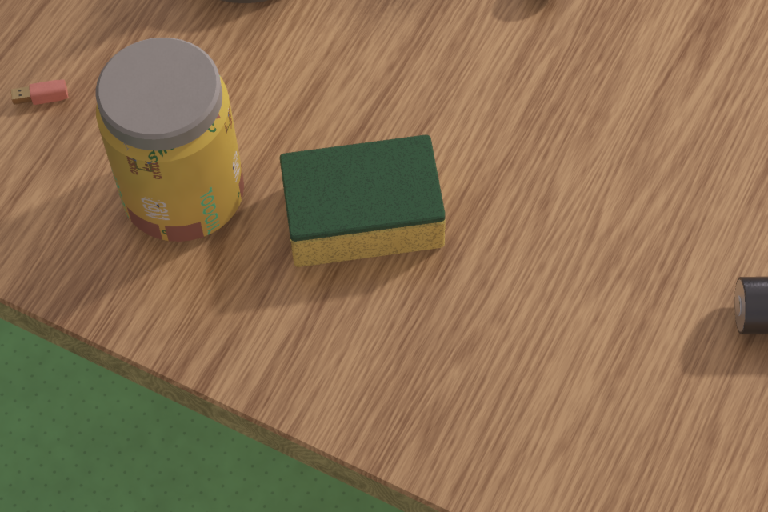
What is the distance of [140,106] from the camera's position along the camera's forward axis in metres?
0.89

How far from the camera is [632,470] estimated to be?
2.937 ft

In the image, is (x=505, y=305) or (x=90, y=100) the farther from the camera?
(x=90, y=100)

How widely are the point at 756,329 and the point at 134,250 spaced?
367mm

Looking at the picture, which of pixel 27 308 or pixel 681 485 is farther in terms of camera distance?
pixel 27 308

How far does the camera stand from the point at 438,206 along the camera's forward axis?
0.94 meters

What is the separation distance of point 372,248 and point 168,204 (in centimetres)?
12.2

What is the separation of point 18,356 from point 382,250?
101.8 cm

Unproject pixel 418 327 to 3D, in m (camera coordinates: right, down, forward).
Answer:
(0.020, 0.042, 0.942)

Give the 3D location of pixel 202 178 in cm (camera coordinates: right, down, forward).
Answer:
(-10.3, -4.4, 91.8)

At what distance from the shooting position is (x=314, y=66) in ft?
3.40

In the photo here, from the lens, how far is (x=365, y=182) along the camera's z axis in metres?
0.95

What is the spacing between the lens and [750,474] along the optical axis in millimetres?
892

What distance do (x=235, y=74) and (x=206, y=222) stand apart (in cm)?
12.4

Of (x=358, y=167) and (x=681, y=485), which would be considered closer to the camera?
(x=681, y=485)

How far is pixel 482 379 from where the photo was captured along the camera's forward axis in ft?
3.03

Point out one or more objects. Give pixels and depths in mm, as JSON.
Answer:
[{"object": "plug", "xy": [41, 93], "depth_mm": 1016}, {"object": "jar", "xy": [170, 138], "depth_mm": 879}]

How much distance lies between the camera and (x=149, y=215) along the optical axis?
947 mm
